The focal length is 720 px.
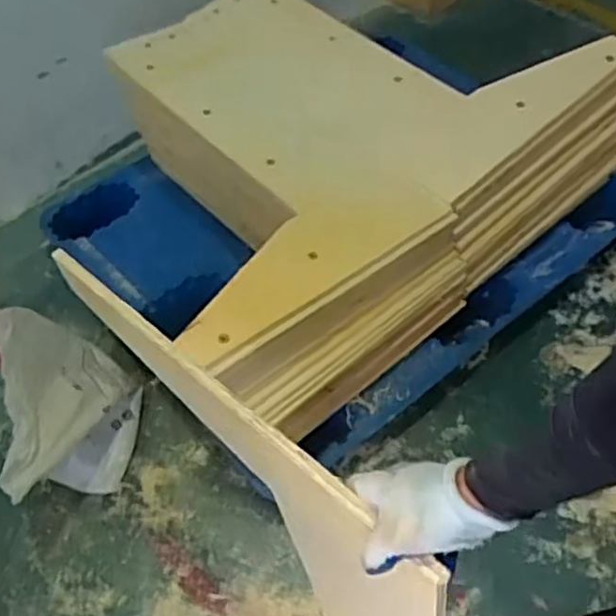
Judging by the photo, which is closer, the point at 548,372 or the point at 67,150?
the point at 548,372

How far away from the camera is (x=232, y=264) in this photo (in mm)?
1719

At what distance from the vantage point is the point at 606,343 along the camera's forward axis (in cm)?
173.2

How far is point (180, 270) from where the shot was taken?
1.698m

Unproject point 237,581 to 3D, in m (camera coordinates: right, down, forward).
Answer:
(-0.136, 0.529, 1.413)

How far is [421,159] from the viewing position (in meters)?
1.678

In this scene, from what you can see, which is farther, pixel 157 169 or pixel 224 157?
pixel 157 169

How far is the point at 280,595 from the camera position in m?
1.391

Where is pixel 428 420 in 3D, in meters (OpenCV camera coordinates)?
(0.267, 0.247, 1.599)

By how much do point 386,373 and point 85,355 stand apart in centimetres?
62.0

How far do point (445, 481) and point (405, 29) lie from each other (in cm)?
244.8

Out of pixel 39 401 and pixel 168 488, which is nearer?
pixel 39 401

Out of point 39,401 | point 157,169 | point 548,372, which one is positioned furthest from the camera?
point 157,169

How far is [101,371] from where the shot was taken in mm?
1518

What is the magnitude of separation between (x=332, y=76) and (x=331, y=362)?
690 mm

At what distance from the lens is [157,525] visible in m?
1.491

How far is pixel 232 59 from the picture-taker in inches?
65.29

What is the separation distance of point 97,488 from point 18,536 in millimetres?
185

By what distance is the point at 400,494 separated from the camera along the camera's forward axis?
0.553 meters

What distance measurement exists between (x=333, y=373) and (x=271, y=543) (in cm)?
38.1

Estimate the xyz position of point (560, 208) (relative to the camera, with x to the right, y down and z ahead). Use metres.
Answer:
(0.608, -0.240, 1.735)

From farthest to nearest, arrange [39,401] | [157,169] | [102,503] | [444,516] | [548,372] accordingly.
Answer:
[157,169] > [548,372] > [102,503] > [39,401] > [444,516]

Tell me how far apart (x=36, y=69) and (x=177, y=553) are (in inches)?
49.36
